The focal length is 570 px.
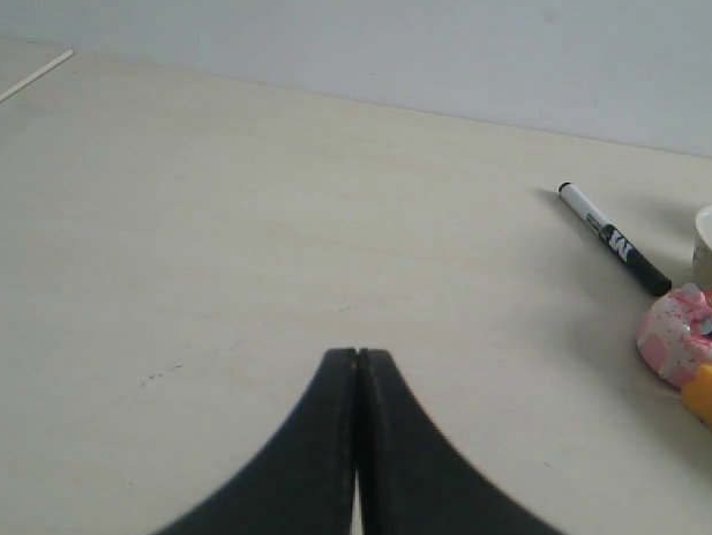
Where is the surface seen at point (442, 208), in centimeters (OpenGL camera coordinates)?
(7.6, 5.2, -49.8)

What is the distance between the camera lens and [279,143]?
559 mm

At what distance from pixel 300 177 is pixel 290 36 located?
0.215m

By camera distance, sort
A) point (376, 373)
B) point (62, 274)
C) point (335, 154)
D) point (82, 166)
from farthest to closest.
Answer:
point (335, 154)
point (82, 166)
point (62, 274)
point (376, 373)

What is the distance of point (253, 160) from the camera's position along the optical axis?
0.527 metres

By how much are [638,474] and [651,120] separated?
469 mm

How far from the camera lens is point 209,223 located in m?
0.439

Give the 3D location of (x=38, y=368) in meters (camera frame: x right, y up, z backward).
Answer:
(-0.174, -0.055, -0.319)

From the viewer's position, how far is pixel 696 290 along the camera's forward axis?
35.3 cm

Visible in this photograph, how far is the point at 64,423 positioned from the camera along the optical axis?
29.4 cm

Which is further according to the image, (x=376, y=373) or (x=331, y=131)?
(x=331, y=131)

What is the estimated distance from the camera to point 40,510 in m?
0.261

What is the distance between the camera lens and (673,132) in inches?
25.31

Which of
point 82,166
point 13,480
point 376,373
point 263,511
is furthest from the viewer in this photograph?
point 82,166

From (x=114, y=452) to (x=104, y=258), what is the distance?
0.519 feet

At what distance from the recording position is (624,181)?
0.580 meters

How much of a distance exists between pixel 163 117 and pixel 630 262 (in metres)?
0.452

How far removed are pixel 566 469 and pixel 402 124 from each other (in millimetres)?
425

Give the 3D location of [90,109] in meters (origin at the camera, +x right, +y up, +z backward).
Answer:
(-0.263, 0.157, -0.562)

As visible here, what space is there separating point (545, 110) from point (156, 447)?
21.56 inches

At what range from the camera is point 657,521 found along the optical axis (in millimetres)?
283

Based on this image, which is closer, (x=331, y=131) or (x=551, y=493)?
(x=551, y=493)

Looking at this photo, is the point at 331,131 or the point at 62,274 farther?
the point at 331,131
